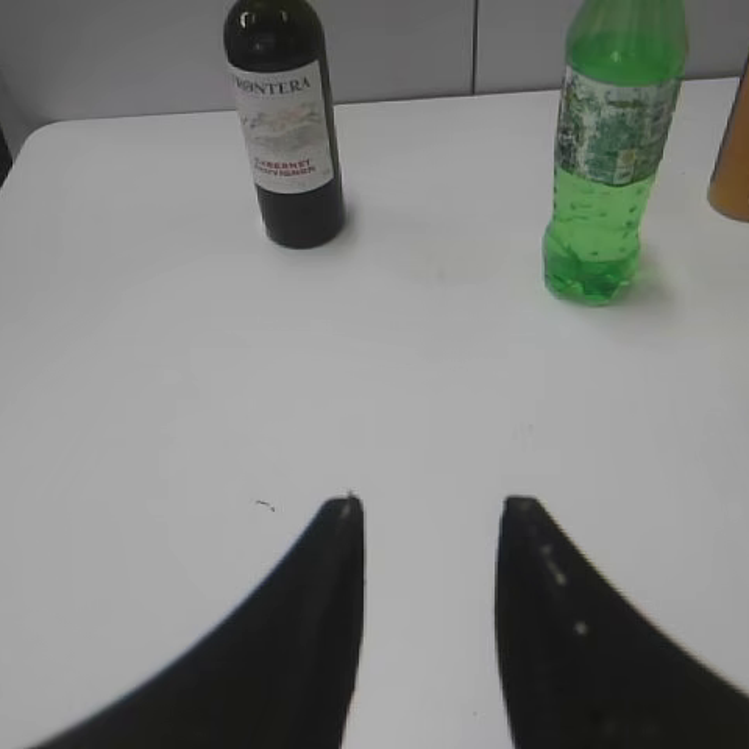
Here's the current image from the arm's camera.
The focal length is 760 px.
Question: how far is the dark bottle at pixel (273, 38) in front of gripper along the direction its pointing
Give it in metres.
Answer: 0.387 m

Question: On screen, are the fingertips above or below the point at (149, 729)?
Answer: above

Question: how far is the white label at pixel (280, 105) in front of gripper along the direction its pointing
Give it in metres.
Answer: 0.397 m

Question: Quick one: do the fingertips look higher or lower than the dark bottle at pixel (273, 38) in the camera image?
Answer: lower

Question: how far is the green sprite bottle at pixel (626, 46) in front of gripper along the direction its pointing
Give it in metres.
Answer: 0.307 m

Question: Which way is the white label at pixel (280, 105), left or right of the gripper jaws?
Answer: left

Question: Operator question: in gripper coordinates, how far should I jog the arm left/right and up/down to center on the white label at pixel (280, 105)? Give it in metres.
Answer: 0.088 m left / 0.050 m up

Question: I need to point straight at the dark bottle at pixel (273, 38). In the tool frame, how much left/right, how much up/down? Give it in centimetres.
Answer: 8.7 cm left / 8.7 cm up

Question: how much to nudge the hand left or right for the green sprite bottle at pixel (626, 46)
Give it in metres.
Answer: 0.100 m right

